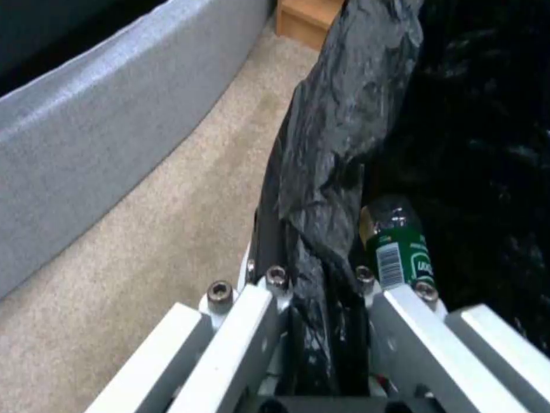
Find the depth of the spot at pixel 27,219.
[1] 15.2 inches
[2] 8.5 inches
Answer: [1] 15.2 inches
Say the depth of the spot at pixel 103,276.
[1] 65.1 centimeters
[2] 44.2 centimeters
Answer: [2] 44.2 centimeters
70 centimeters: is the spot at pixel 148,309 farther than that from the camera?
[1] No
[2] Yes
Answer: [1] No
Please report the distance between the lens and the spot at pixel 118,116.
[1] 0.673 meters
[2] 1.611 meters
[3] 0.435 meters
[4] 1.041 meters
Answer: [3] 0.435 meters
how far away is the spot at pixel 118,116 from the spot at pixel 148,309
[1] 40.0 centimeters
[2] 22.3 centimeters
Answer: [2] 22.3 centimeters
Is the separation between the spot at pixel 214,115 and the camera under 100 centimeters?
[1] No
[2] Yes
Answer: [2] Yes
